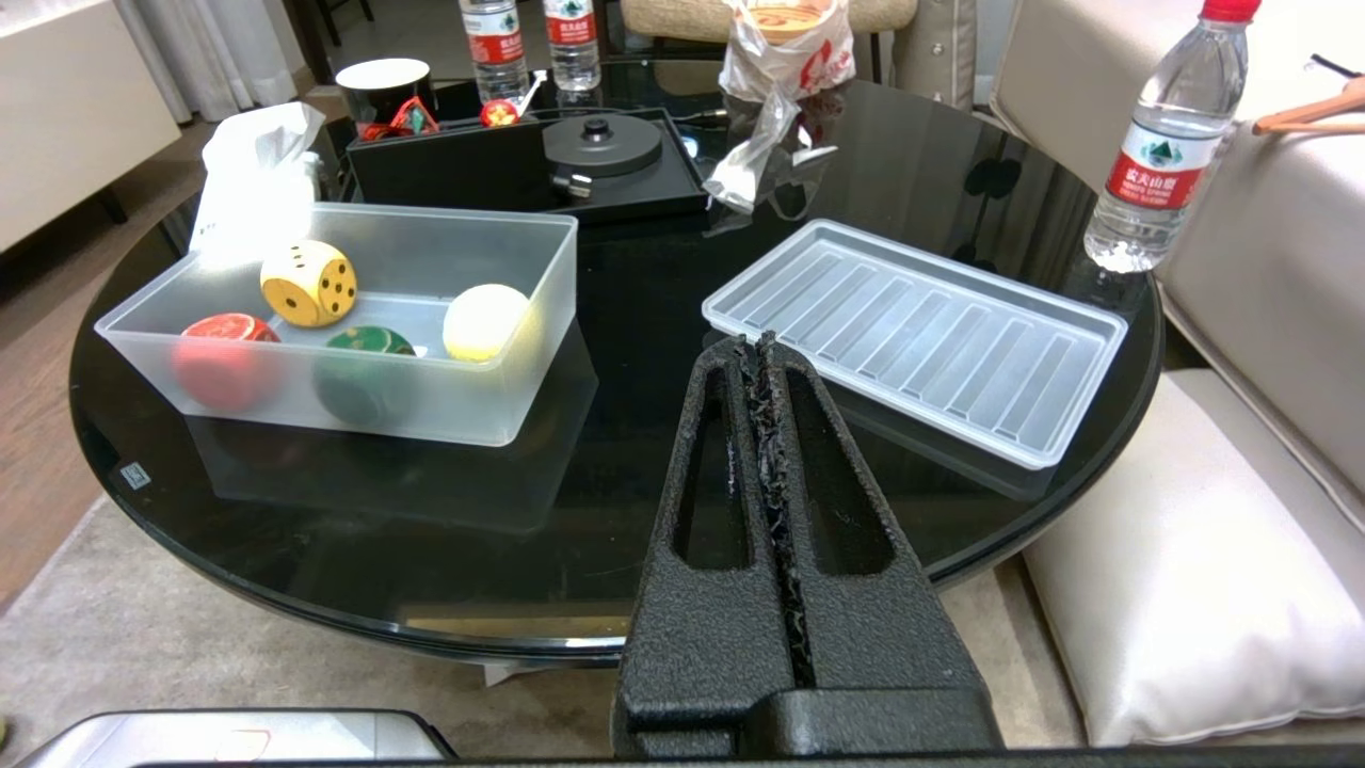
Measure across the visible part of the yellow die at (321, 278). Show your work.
Actual size ≈ 6.6 cm
Edges: (271, 307), (350, 263)
Apparent size = √((350 - 271)² + (307 - 263)²) = 90 px
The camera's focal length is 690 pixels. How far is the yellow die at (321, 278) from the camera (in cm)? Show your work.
Depth = focal length · actual size / apparent size = 690 · 6.6 / 90 = 50.6 cm
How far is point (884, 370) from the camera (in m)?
0.483
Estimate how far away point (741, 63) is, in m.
0.867
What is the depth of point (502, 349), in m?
0.388
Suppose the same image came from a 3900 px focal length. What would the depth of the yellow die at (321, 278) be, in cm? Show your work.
Depth = focal length · actual size / apparent size = 3900 · 6.6 / 90 = 286.0 cm
